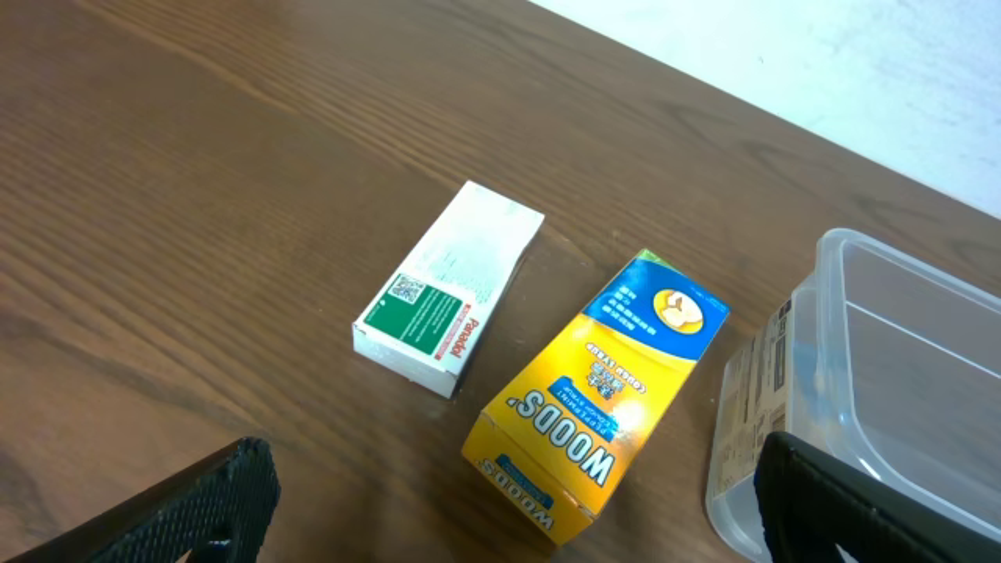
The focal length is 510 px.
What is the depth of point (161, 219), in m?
0.259
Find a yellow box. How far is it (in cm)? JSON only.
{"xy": [565, 427], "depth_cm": 19.8}
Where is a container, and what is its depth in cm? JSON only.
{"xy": [867, 369], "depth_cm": 23.9}
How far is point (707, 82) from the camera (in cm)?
54.1
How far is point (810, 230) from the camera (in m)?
0.410
